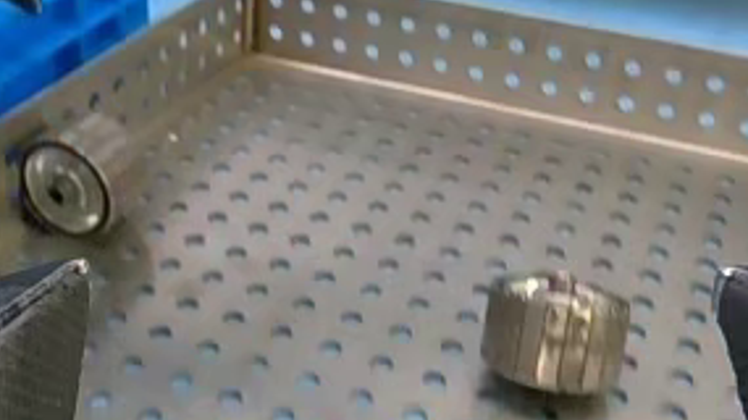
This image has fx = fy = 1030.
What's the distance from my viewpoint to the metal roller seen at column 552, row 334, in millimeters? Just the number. 253
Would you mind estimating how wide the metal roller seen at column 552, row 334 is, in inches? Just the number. 1.3
